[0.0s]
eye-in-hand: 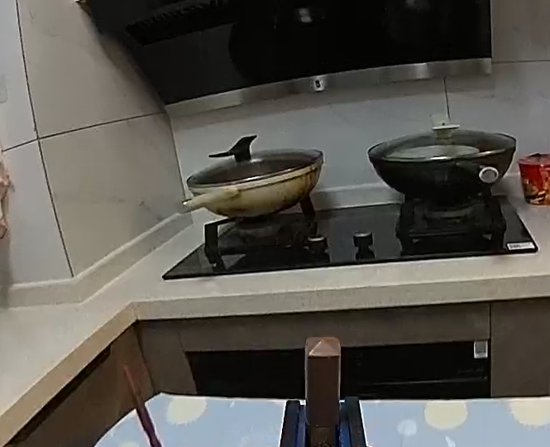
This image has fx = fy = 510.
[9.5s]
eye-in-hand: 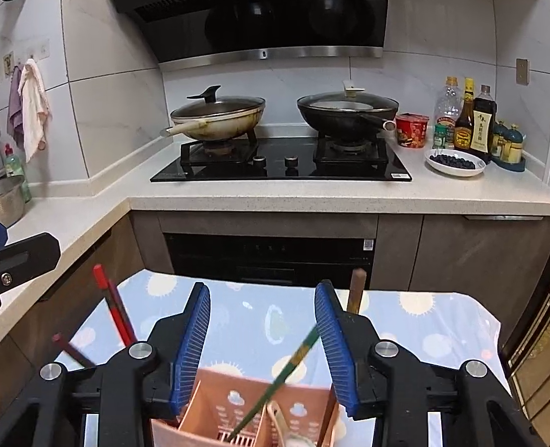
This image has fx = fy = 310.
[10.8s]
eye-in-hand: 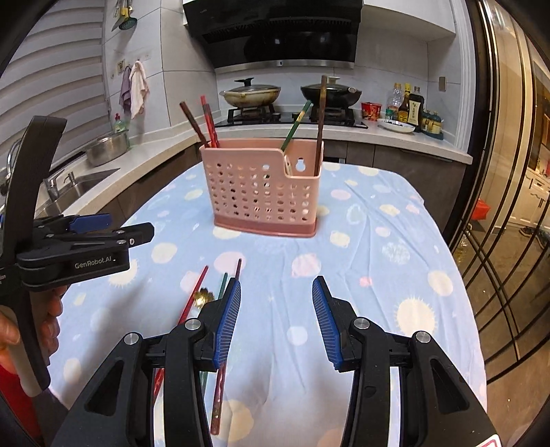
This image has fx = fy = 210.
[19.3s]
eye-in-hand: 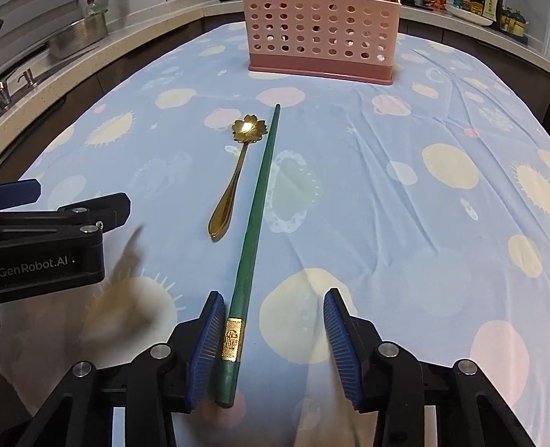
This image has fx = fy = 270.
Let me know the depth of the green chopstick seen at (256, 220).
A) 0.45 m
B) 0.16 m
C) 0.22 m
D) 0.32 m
B
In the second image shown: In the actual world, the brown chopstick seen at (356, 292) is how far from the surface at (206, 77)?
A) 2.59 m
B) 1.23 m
B
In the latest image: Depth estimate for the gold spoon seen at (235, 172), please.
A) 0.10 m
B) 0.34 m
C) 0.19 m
C
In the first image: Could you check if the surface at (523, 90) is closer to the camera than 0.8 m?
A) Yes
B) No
B
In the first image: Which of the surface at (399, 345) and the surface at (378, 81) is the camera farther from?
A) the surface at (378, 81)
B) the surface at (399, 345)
A
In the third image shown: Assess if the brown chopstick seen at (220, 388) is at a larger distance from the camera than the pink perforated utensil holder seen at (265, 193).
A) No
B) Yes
A
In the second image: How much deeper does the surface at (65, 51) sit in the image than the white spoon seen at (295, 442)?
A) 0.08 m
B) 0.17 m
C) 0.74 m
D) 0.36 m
D
